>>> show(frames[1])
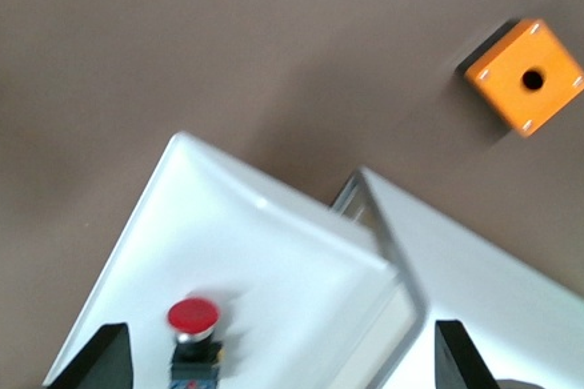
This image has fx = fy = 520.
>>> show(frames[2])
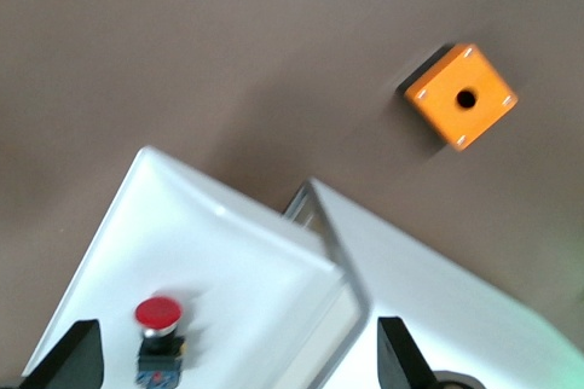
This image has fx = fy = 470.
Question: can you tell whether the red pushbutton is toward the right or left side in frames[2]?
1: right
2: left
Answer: 2: left

